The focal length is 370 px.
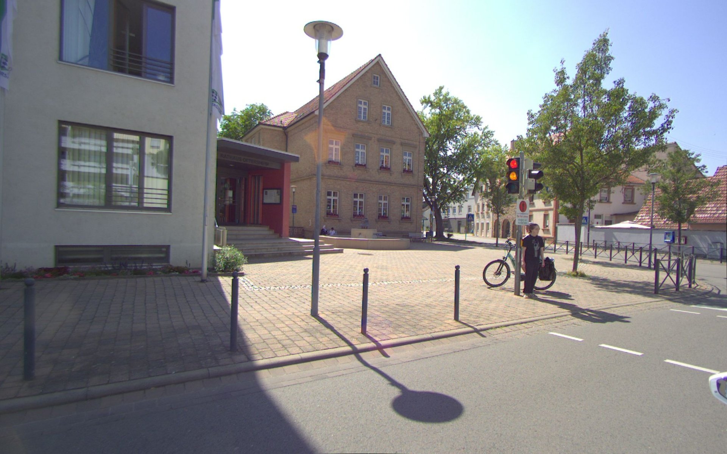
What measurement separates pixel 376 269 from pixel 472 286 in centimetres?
332

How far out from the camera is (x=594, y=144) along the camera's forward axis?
11.8m

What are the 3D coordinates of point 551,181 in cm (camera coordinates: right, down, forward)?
(653, -165, 1313)

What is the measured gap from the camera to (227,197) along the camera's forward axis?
20428mm

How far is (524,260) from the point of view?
28.1 feet

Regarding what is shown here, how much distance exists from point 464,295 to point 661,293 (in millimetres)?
5776

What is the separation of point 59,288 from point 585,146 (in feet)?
46.1

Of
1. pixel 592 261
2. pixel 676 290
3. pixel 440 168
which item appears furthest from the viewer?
pixel 440 168

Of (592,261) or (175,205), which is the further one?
(592,261)

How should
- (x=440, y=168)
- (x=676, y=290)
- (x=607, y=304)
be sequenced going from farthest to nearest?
(x=440, y=168) > (x=676, y=290) > (x=607, y=304)

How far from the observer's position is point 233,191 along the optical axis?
60.7 ft

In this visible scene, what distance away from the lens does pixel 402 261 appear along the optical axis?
563 inches

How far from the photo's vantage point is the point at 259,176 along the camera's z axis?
61.4 feet

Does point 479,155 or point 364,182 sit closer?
point 364,182

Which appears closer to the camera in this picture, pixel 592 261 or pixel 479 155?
pixel 592 261

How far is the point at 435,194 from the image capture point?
40.6 metres

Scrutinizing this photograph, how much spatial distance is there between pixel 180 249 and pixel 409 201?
26641 millimetres

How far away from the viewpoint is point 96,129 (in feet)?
30.8

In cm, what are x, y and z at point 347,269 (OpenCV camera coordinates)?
(-58, 115, 1132)

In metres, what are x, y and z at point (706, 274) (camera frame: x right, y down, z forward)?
(14.75, 1.86, 16.18)

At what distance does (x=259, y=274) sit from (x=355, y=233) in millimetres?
14730

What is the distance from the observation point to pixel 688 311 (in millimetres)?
7251

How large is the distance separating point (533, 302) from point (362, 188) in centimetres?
2518
